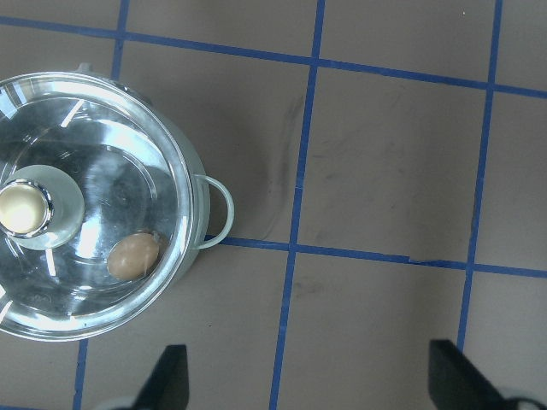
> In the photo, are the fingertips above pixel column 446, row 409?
Yes.
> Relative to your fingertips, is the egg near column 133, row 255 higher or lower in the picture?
Higher.
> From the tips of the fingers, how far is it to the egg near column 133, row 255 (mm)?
Approx. 283 millimetres.
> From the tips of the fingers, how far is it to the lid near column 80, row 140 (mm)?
Approx. 360 millimetres.
